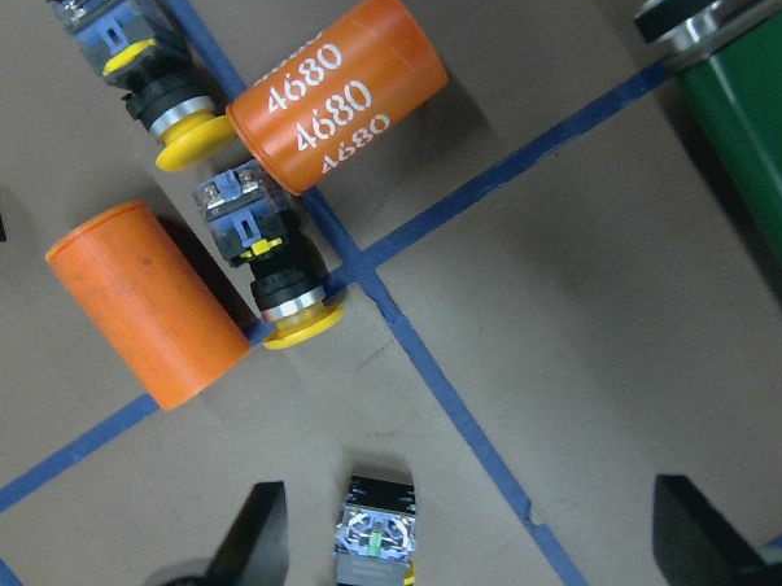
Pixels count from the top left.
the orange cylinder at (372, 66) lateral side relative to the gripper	left
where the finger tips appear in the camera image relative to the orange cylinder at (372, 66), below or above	below
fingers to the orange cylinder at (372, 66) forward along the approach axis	84 millimetres
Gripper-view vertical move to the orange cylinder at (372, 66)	up
